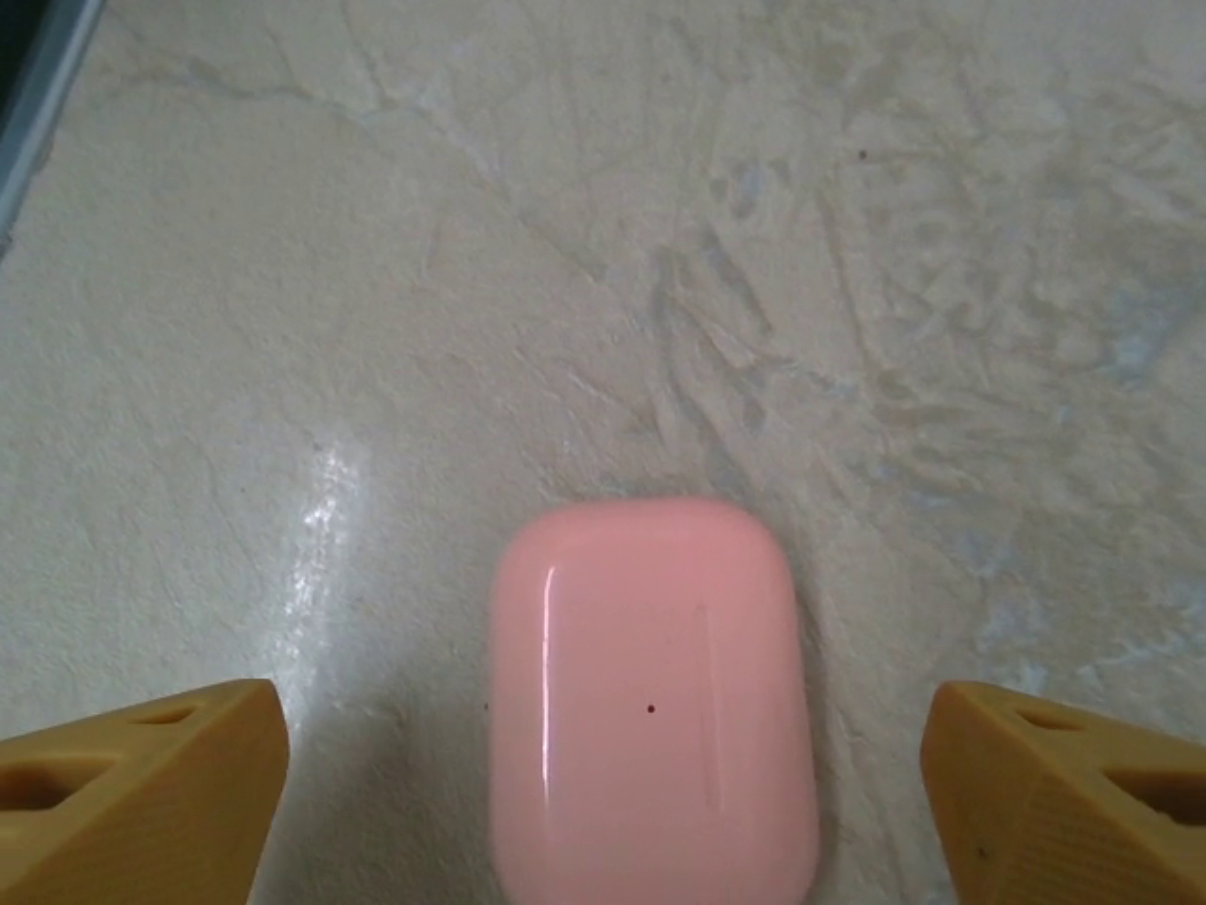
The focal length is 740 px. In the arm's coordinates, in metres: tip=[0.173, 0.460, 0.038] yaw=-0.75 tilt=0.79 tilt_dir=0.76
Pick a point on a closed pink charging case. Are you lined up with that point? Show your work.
Closed pink charging case: at (654, 700)
Where the gripper would land if lowered straight down: (602, 714)
Offset right in the picture: about 0.006 m
Offset up in the picture: about 0.002 m
Picture right, in the arm's axes = (cos(yaw), sin(yaw)) = (cos(-0.75), sin(-0.75)) = (0.732, -0.682)
Picture up, in the arm's axes = (-sin(yaw), cos(yaw)) = (0.682, 0.732)
Move = offset right * picture right + offset up * picture up = 0.006 * (0.732, -0.682) + 0.002 * (0.682, 0.732) = (0.006, -0.003) m
Goal = tip + move = (0.173, 0.460) + (0.006, -0.003) = (0.179, 0.457) m
Distance to move = sqrt(0.006^2 + (-0.003)^2) = 0.007 m
Lined up (within 0.02 m)? 0.007 < 0.02, so yes
